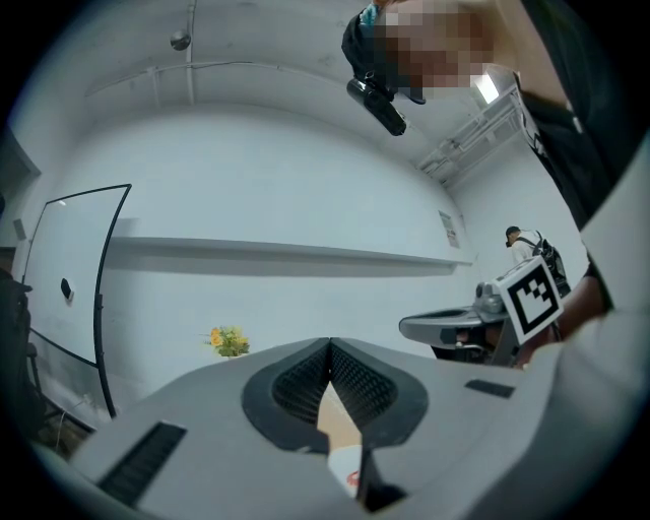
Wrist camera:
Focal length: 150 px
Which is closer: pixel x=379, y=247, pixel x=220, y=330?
Pixel x=220, y=330 is in front.
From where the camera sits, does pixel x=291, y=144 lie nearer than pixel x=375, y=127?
Yep.
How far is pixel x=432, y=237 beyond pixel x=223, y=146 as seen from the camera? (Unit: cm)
Approximately 62.9 cm.
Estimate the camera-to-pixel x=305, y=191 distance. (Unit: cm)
It's 98.3 cm away.
